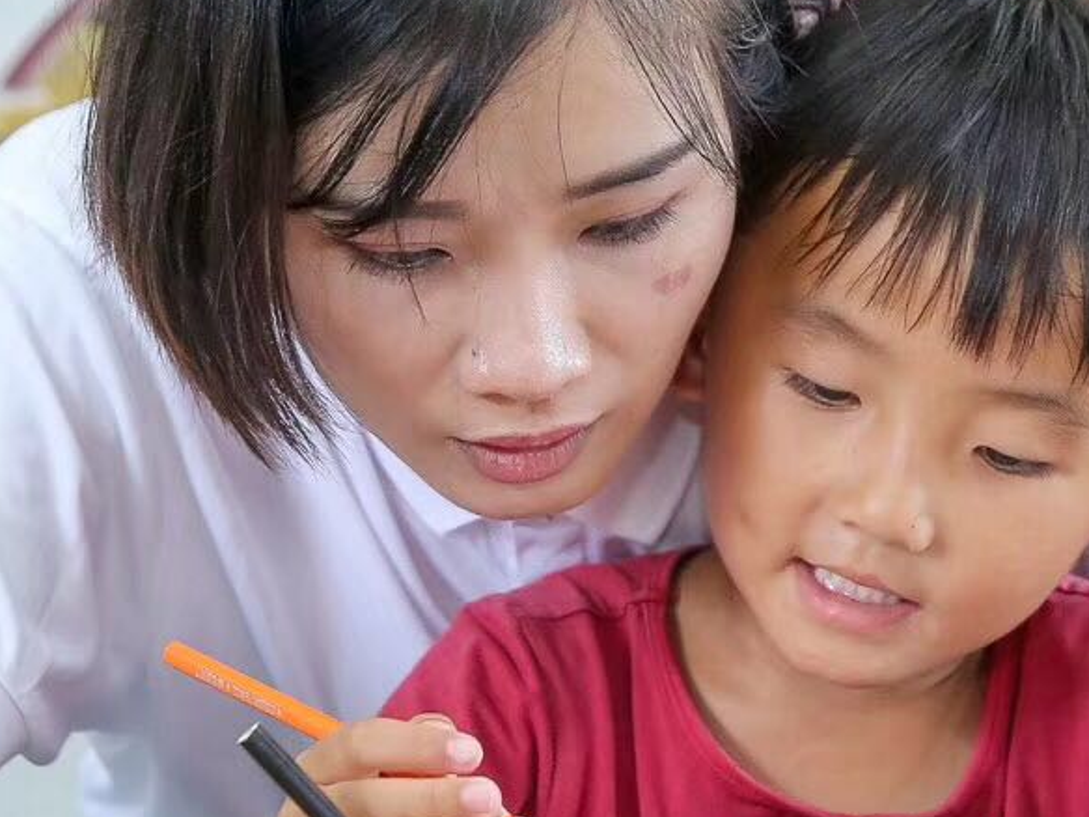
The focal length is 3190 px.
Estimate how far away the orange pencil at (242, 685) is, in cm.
101.8
